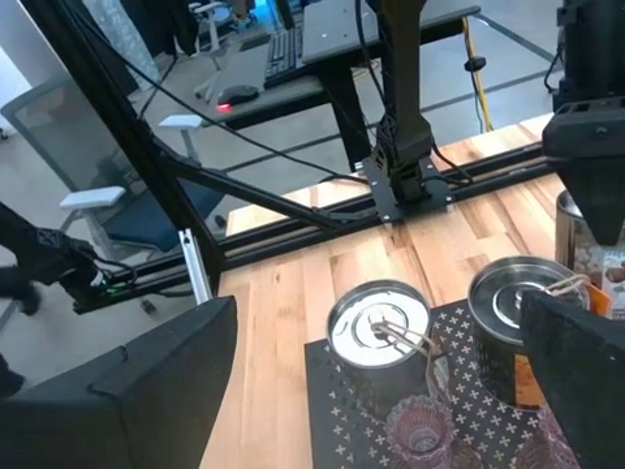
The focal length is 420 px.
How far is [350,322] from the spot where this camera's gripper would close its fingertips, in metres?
0.204

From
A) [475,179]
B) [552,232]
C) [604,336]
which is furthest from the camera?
[475,179]

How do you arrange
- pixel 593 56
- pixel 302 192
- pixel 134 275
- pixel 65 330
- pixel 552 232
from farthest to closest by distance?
1. pixel 65 330
2. pixel 302 192
3. pixel 134 275
4. pixel 552 232
5. pixel 593 56

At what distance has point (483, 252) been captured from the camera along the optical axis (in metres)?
0.605

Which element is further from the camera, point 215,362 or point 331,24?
point 331,24

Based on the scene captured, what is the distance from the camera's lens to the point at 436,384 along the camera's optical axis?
0.936ft

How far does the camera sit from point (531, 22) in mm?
3186

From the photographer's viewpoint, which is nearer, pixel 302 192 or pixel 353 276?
pixel 353 276

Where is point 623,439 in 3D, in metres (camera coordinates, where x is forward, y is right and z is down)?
(0.069, 0.054, 0.036)

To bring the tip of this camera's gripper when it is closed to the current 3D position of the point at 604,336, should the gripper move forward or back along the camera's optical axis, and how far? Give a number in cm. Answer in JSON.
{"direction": "back", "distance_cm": 3.5}

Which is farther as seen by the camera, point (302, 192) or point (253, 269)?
point (302, 192)

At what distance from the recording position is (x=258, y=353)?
601mm

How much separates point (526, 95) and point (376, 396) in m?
2.744

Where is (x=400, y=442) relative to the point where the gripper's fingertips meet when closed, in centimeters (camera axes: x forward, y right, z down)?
(13.0, 3.2, 10.0)

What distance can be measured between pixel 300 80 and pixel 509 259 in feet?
3.559

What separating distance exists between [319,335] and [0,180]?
4.554 m

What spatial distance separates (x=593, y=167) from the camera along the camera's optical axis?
0.748 feet

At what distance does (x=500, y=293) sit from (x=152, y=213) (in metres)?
1.763

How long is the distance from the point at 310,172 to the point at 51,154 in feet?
4.193

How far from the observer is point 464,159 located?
2.595ft

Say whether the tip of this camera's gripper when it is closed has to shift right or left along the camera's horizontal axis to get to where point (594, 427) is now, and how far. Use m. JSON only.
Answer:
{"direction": "right", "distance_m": 0.035}

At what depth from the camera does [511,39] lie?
3132 mm

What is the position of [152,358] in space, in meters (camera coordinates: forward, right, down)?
(0.072, -0.026, 0.021)

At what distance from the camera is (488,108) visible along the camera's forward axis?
99.44 inches

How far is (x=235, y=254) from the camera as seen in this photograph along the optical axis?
0.773m

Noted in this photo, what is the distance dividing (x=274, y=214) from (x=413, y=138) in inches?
13.13

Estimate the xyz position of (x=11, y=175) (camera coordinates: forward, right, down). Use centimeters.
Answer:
(407.3, -277.2, -54.6)
